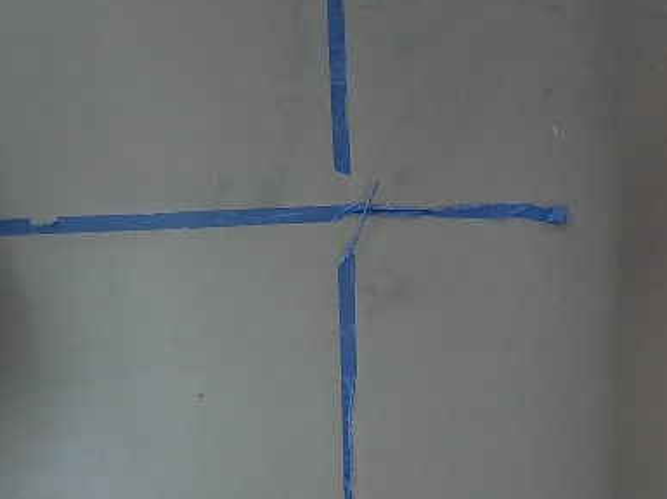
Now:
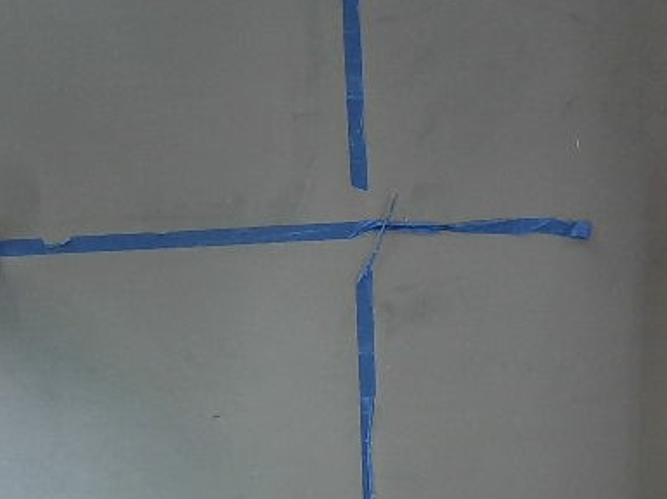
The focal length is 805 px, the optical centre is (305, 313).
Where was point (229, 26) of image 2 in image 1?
[216, 11]
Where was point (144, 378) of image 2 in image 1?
[130, 357]
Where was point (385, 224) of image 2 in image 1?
[367, 208]
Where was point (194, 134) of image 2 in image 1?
[181, 117]
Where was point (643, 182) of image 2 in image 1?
[618, 170]
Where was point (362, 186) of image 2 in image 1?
[346, 170]
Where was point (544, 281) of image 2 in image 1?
[522, 265]
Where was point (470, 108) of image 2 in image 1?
[451, 95]
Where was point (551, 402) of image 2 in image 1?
[527, 384]
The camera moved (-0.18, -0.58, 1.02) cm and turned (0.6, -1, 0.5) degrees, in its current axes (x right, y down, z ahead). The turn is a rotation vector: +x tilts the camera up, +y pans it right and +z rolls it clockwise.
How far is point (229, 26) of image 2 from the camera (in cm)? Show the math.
In image 1: (216, 11)
Lens distortion: small
With the camera's turn undone = (216, 11) rotated by (-0.6, 1, -0.5) degrees = (228, 22)
Shift in y = 22 - 26 = -4 px, too small to triangulate
Depth ≈ 45.3 cm
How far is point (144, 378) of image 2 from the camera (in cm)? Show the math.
In image 1: (130, 357)
Lens distortion: small
With the camera's turn undone = (130, 357) rotated by (-0.6, 1, -0.5) degrees = (145, 367)
Shift in y = 367 - 378 = -11 px
Pixels from centre = 367 - 313 = 54 px
Depth = (focal length * move down - pixels from centre * move ahead) / shift = (805 * (-0.58) - 54 * 1.02) / (-11) = (-466.9 - 55.08) / (-11) = -521.98 / (-11) = 47.5 cm
